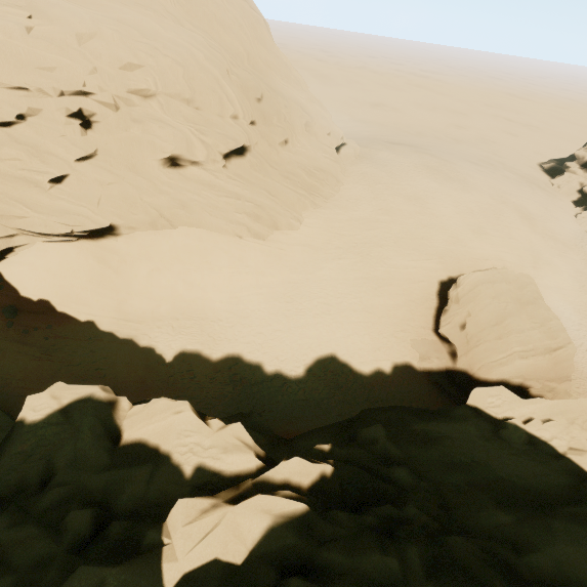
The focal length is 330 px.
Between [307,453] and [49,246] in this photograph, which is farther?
[49,246]

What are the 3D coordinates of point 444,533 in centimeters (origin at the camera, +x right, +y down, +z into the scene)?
(361, 575, 747)

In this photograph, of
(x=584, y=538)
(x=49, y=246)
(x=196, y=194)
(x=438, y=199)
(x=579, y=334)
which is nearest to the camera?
(x=584, y=538)

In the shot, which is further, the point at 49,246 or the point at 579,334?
the point at 579,334

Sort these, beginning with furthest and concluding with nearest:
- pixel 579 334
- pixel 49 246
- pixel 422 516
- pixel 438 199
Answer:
pixel 438 199 → pixel 579 334 → pixel 49 246 → pixel 422 516

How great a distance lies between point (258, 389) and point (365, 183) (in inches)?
1005

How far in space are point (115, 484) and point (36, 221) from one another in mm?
18641

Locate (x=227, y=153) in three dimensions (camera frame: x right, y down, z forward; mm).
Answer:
(-5068, -10886, 26289)

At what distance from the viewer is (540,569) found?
754cm

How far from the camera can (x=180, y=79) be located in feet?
75.1

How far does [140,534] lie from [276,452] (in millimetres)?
5215

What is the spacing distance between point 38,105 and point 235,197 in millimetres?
12284

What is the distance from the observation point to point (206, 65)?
24.3 meters

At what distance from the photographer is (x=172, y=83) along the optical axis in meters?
22.4

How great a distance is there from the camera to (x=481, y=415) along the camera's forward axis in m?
13.0

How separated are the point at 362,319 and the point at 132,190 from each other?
18.4 metres

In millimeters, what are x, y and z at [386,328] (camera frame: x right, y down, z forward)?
(7184, 2709, 24824)

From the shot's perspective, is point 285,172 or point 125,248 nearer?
point 125,248

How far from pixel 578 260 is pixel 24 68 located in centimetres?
5287

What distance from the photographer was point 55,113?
19.9m

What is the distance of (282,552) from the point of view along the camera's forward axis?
17.6 feet

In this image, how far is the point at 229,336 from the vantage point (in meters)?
22.9

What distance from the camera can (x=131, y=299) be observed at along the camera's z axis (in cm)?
2242
